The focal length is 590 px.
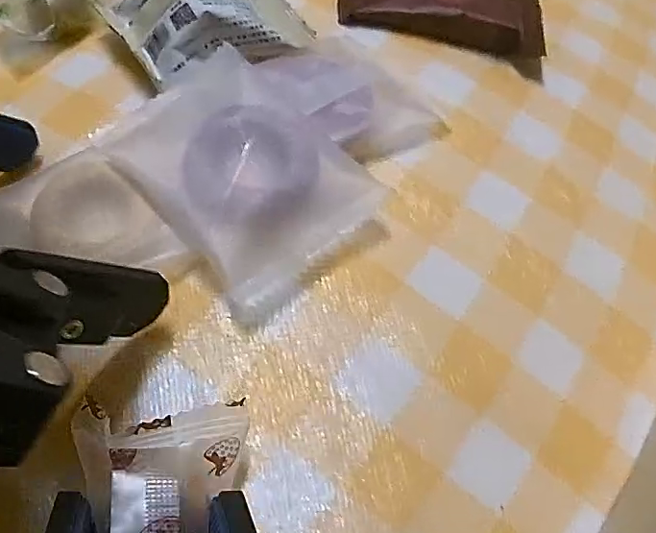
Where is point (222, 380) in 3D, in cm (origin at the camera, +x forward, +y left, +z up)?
(15.2, 2.8, -3.0)

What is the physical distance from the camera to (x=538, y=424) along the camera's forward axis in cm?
15.5

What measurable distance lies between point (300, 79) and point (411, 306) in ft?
0.28

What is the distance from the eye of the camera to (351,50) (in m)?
0.22

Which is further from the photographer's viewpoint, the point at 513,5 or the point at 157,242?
the point at 513,5

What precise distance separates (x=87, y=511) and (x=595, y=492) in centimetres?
13.4

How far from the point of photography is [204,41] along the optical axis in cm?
19.6

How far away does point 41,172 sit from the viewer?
0.17 metres

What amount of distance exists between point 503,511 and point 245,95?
14.3 centimetres

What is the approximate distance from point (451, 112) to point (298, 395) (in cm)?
12.1

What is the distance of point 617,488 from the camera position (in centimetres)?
14.8

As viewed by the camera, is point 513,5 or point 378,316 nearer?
point 378,316

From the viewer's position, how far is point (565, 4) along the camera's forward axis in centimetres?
26.3

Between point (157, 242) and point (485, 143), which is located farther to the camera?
point (485, 143)

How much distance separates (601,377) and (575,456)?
26 mm

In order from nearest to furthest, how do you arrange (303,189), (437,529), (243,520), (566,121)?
(243,520) → (437,529) → (303,189) → (566,121)

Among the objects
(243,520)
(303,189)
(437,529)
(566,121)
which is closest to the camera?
(243,520)

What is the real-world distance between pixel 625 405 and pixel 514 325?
4.4 centimetres

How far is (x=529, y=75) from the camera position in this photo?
9.07 inches

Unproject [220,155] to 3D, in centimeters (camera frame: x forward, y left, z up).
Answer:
(17.3, 3.1, 3.3)

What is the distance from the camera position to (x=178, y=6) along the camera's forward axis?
0.642 ft

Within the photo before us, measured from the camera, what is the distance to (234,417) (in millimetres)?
139

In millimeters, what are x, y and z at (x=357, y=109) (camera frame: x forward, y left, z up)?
(191, -12, 51)
